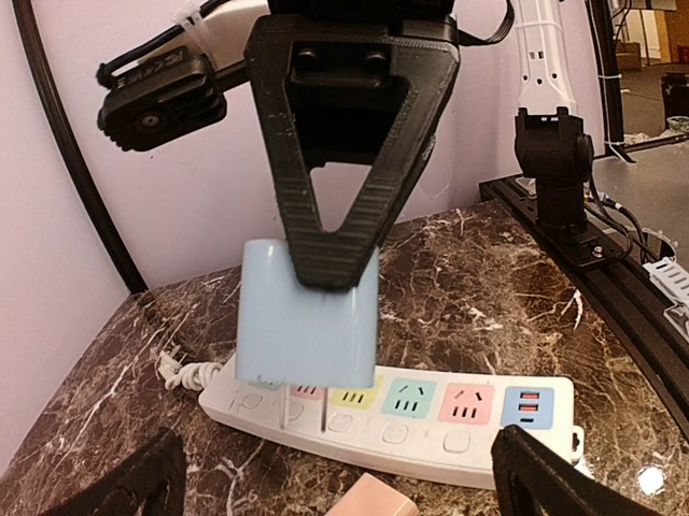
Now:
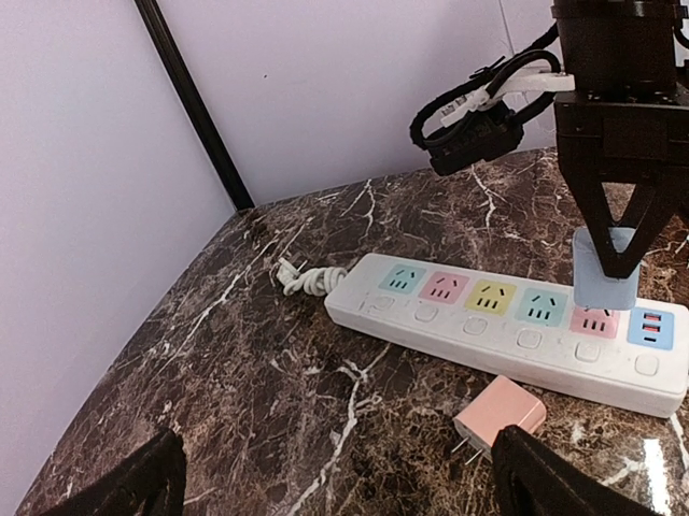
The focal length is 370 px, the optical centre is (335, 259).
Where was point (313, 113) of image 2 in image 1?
[199, 194]
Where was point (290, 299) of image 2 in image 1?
[172, 393]
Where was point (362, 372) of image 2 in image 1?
[238, 470]
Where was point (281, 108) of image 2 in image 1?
[168, 189]
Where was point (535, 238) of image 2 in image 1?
[412, 316]
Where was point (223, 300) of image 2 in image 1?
[112, 393]
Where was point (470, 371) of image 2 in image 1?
[343, 465]
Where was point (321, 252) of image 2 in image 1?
[203, 342]
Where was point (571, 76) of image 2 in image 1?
moved
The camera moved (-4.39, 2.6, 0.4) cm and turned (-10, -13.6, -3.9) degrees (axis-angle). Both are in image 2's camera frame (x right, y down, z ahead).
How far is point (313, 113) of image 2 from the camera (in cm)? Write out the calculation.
Match in image 1: (199, 194)
Lens distortion: too large to triangulate
Depth ≈ 65.1 cm
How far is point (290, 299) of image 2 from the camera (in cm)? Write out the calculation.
Match in image 1: (172, 393)
Lens distortion: too large to triangulate
Depth ≈ 41.6 cm
